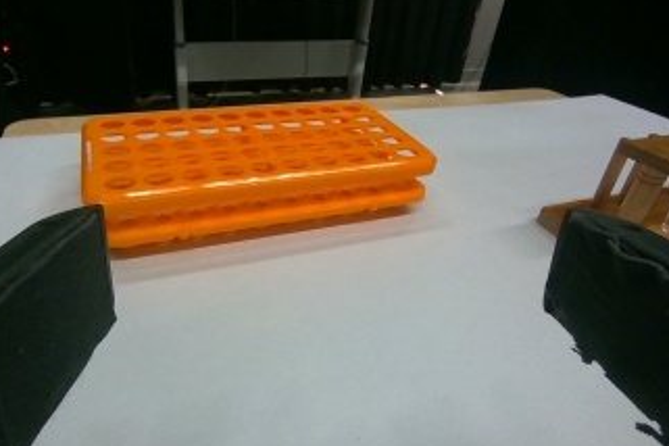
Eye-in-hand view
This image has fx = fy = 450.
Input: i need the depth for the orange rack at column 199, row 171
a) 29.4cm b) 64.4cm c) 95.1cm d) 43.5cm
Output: a) 29.4cm
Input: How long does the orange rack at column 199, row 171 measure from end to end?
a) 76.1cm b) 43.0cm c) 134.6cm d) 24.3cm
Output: d) 24.3cm
